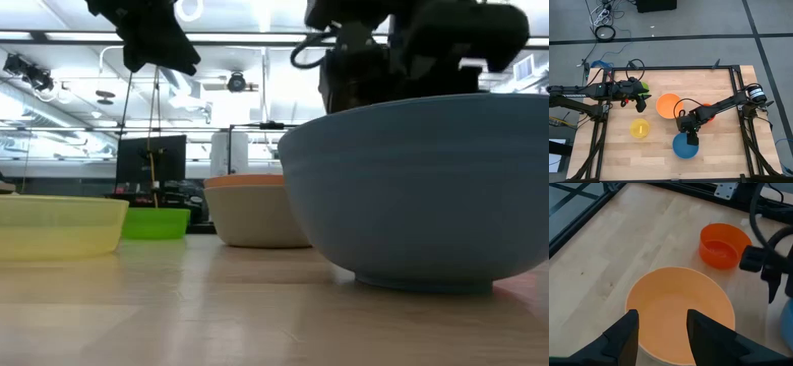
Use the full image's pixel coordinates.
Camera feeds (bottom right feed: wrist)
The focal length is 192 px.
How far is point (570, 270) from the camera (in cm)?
42.0
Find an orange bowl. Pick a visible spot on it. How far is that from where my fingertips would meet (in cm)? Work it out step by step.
Where the fingertips would meet: at (664, 318), depth ≈ 11.0 cm
Orange bowl: at (677, 315), depth ≈ 35.5 cm
Ahead = object depth - fingertip depth = 35.5 - 11.0 = 24.5 cm
Right of the fingertips ≈ 4.7 cm
Down from the fingertips ≈ 3.7 cm
Distance = sqrt(ahead^2 + right^2 + down^2) = sqrt(24.5^2 + 4.7^2 + 3.7^2) = 25.2 cm
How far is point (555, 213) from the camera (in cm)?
163.7
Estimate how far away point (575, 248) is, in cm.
45.7
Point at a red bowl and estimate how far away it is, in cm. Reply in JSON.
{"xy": [723, 245], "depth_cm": 48.6}
